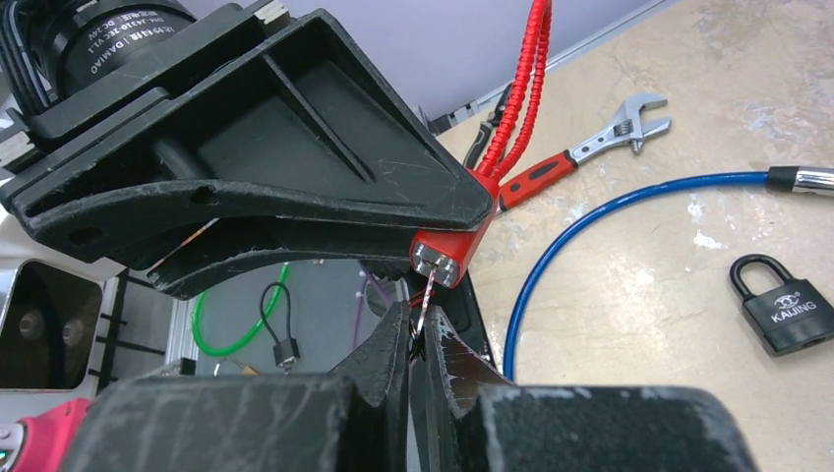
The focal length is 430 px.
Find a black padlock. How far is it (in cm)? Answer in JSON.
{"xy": [789, 315], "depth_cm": 34.9}
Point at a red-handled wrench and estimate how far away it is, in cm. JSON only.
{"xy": [626, 130], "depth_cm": 50.5}
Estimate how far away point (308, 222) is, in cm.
16.3
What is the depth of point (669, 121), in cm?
48.6
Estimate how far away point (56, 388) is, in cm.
14.7
